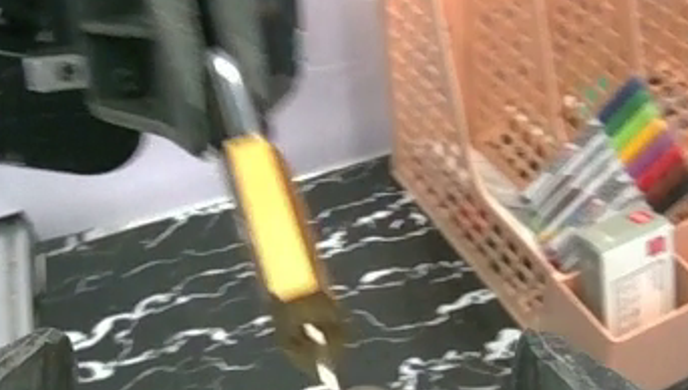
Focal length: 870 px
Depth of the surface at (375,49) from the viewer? 84.3 cm
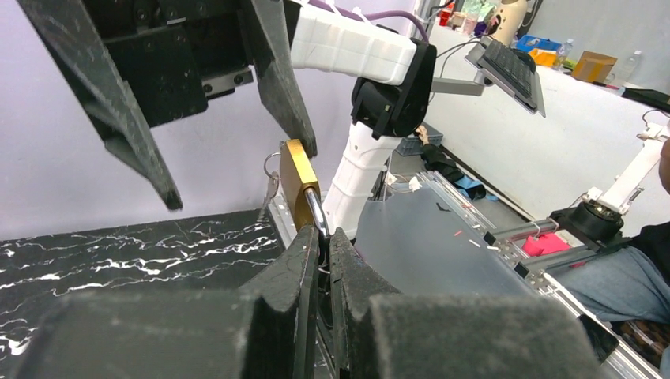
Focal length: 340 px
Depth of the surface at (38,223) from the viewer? 65.4 cm
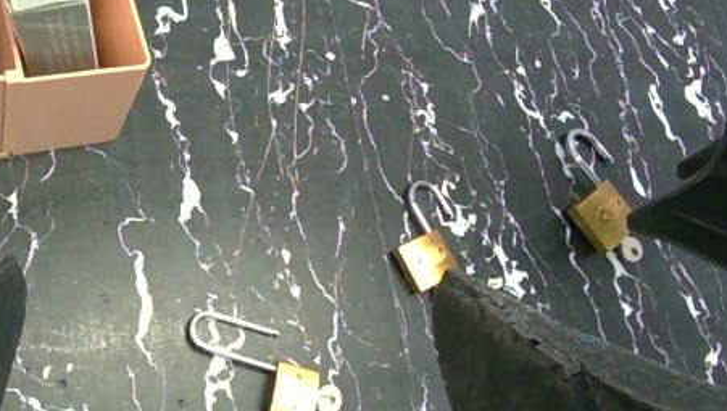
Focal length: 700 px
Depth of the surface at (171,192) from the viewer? 40.2 cm
